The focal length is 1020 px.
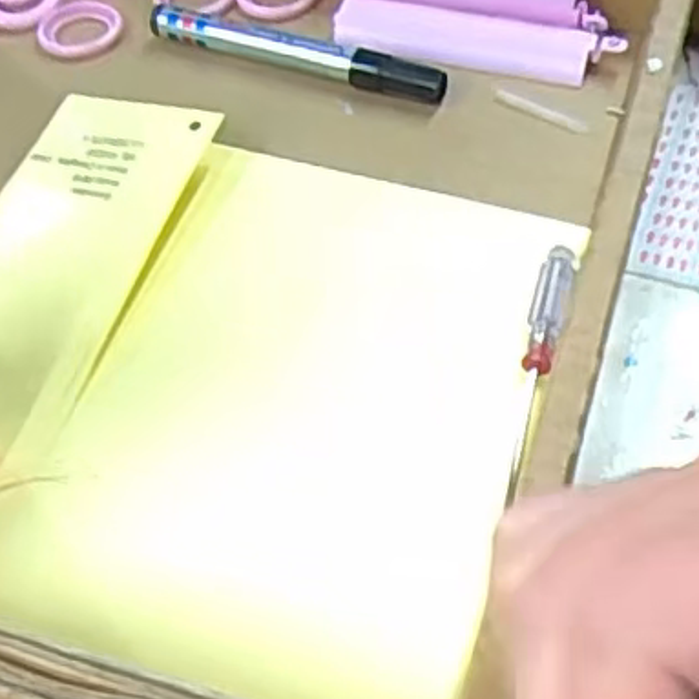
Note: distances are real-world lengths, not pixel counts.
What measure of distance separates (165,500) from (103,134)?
0.157 metres

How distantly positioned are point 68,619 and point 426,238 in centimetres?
17.6

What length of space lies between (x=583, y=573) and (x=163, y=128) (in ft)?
0.925

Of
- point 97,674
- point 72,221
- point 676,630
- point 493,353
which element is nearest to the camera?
point 676,630

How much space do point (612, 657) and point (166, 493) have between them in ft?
0.658

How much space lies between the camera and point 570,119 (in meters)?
0.412

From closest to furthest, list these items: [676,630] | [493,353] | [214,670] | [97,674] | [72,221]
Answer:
[676,630]
[97,674]
[214,670]
[493,353]
[72,221]

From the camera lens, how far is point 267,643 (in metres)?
0.297

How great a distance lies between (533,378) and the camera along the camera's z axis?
336 mm

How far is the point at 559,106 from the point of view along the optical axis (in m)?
0.416

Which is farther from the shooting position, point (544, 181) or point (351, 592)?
point (544, 181)

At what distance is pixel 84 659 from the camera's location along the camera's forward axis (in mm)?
249

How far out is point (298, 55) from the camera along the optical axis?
0.431m

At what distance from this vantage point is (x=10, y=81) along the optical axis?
0.451 metres

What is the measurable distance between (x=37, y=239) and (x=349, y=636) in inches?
7.34

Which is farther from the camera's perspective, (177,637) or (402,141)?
(402,141)

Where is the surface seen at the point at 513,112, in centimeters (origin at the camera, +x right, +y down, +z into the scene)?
(6.7, -9.8, 41.4)

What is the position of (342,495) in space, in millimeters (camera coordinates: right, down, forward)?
(-2, 46, 327)

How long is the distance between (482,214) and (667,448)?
11.2 centimetres

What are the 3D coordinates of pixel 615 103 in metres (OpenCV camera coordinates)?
(0.111, -0.103, 0.418)

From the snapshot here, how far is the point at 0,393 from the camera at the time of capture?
35.0 centimetres

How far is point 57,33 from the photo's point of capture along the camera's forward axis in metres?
0.462

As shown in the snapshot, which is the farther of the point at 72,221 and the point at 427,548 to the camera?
the point at 72,221
